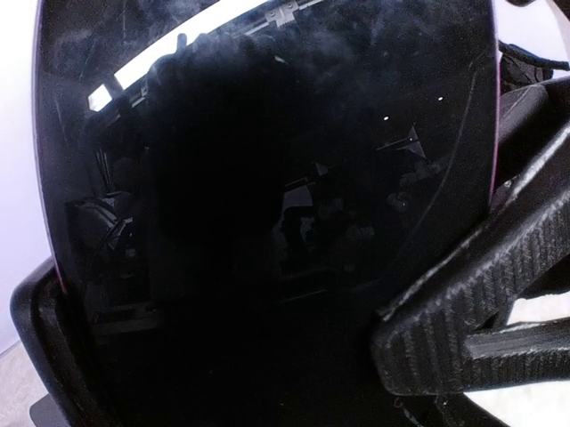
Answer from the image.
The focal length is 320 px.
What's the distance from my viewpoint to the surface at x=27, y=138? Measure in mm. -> 348
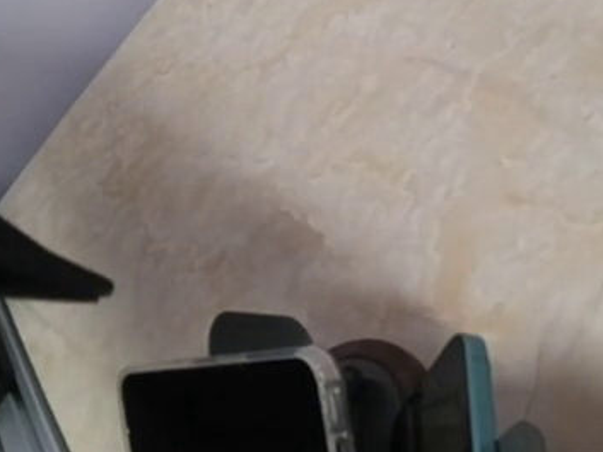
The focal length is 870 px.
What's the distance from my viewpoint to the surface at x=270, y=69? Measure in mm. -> 582
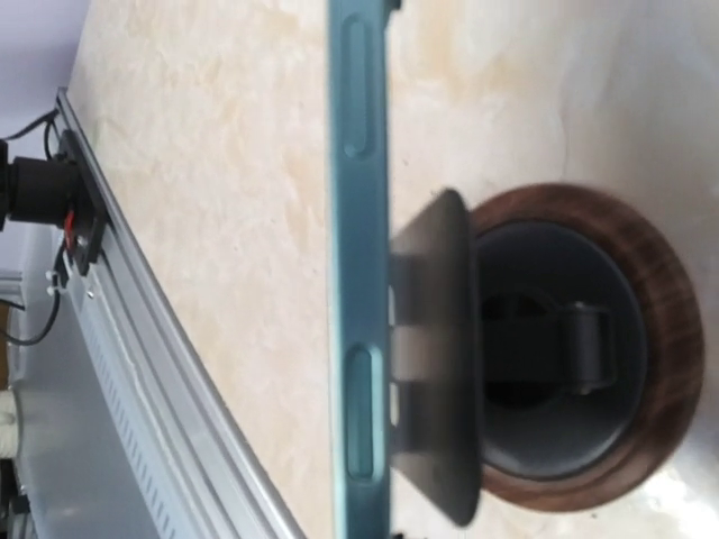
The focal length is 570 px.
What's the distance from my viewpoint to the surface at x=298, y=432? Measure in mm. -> 248
